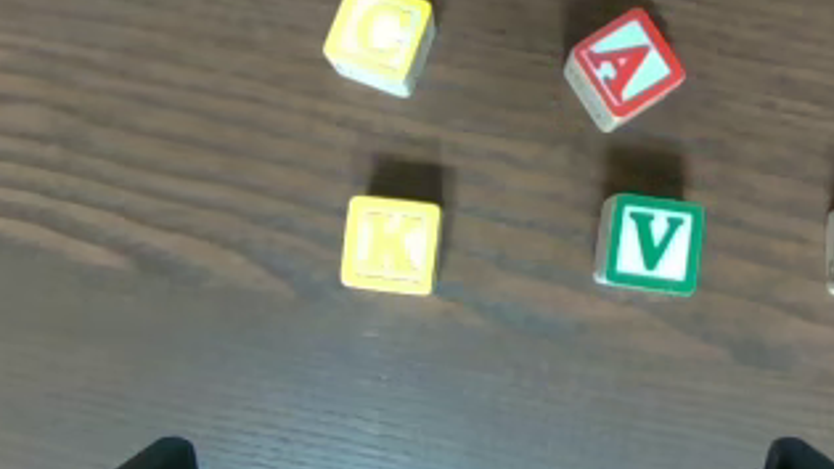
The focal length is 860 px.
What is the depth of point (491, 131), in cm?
31.8
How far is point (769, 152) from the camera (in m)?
0.317
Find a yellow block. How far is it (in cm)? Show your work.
Location: (390, 255)
Endpoints: (344, 240), (436, 250)
Apparent span = sqrt((436 - 344)**2 + (250 - 240)**2) = 93 px
True span ~ 3.1 cm
Depth = focal length * true span / apparent span = 860 * 3.1 / 93 = 28.7 cm
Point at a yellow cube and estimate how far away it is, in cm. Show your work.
Location: (377, 43)
Endpoints: (335, 18), (426, 54)
Apparent span = sqrt((426 - 335)**2 + (54 - 18)**2) = 98 px
True span ~ 3.3 cm
Depth = focal length * true span / apparent span = 860 * 3.3 / 98 = 29.0 cm
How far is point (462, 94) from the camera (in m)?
0.320
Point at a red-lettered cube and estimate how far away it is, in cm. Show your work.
Location: (626, 70)
Endpoints: (596, 32), (646, 107)
Apparent span = sqrt((646 - 596)**2 + (107 - 32)**2) = 90 px
True span ~ 3.0 cm
Depth = focal length * true span / apparent span = 860 * 3.0 / 90 = 28.7 cm
